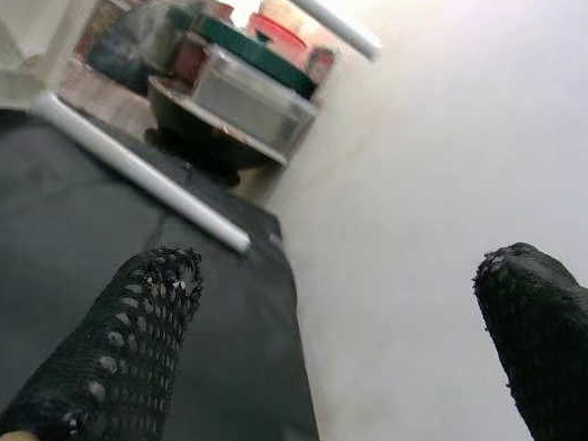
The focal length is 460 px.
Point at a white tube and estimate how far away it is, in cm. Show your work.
Location: (62, 117)
Opposite edges: (35, 97), (246, 248)
Size in pixels = sqrt((246 - 35)^2 + (248 - 97)^2) = 259 px
True size ≈ 37.5 cm
Distance from the camera = focal length * true size / size in pixels = 460 * 37.5 / 259 = 66.6 cm
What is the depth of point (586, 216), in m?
0.38
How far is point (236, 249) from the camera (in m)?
0.74
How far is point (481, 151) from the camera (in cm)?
53.7
